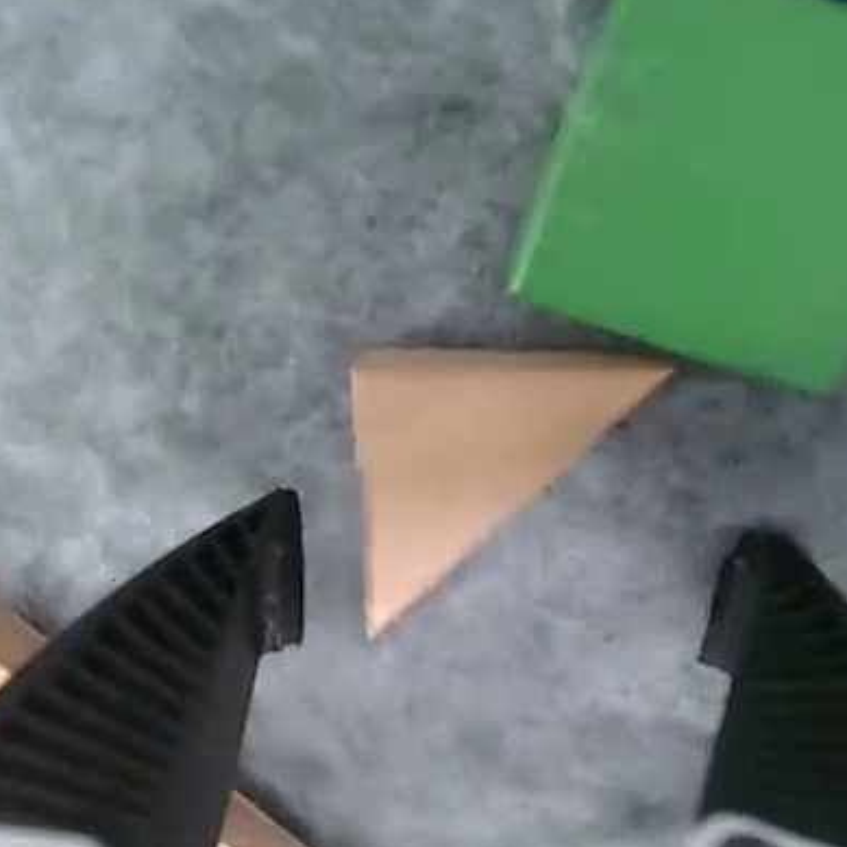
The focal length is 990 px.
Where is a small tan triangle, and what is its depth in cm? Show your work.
Position in the image: (462, 432)
Endpoints: (387, 352), (523, 505)
Size in pixels = sqrt((523 - 387)^2 + (505 - 352)^2) = 205 px
Physical size: about 2.3 cm
Distance from the camera = focal length * physical size / size in pixels = 990 * 2.3 / 205 = 11.1 cm
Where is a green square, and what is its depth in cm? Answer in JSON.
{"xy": [763, 133], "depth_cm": 9.4}
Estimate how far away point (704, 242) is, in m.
0.098
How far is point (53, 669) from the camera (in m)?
0.091
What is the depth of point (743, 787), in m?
0.081
